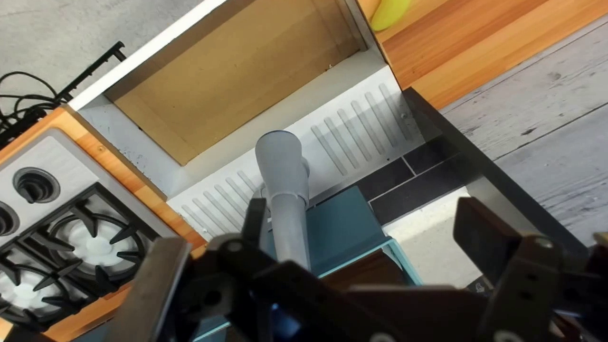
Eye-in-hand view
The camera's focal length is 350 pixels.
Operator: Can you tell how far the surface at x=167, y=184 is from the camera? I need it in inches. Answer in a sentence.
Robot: The distance from the camera to the surface at x=167, y=184 is 19.5in.
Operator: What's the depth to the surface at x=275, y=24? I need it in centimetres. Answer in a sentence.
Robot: Relative to the camera, the surface at x=275, y=24 sits at a depth of 44.8cm.
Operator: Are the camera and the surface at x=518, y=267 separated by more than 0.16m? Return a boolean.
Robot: False
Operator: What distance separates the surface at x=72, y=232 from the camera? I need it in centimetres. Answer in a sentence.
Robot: Along the camera's viewing axis, the surface at x=72, y=232 is 44.9cm out.
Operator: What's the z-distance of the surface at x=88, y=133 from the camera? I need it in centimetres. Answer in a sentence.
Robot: Relative to the camera, the surface at x=88, y=133 sits at a depth of 41.1cm.
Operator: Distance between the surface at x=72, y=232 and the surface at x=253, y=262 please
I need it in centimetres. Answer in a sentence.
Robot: The distance from the surface at x=72, y=232 to the surface at x=253, y=262 is 45.0cm.
